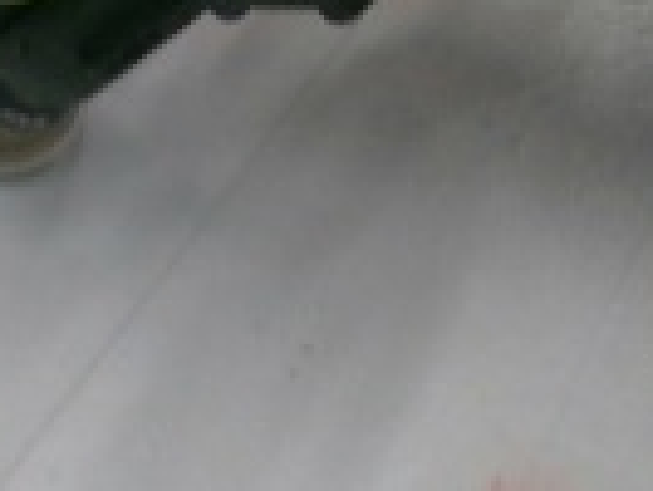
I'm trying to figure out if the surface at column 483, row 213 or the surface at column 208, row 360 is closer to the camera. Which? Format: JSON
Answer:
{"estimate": "surface at column 208, row 360"}
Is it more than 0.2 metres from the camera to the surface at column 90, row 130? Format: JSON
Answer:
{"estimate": true}
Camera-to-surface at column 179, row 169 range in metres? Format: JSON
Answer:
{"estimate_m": 0.258}
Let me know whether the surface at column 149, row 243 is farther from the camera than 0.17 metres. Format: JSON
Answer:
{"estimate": true}
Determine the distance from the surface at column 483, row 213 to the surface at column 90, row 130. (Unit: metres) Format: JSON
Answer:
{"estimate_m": 0.101}
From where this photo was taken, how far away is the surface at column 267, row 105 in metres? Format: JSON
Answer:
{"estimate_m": 0.277}
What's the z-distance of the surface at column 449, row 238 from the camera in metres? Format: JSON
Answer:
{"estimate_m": 0.273}
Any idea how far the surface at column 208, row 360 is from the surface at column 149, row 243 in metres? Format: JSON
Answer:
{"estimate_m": 0.032}
